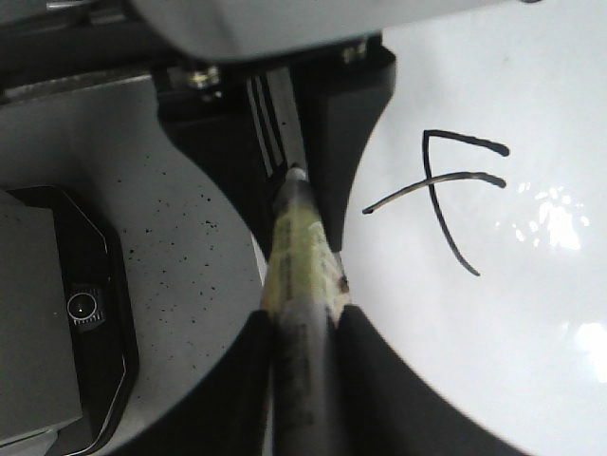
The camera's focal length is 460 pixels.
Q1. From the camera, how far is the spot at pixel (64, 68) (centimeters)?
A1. 11.5 cm

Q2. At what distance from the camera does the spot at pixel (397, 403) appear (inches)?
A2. 2.9 in

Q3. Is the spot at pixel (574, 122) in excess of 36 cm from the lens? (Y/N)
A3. N

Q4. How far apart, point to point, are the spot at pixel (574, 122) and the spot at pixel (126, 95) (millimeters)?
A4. 1110 mm

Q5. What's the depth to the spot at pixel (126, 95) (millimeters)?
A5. 1139 mm

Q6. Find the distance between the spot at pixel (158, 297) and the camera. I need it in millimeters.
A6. 1037 mm

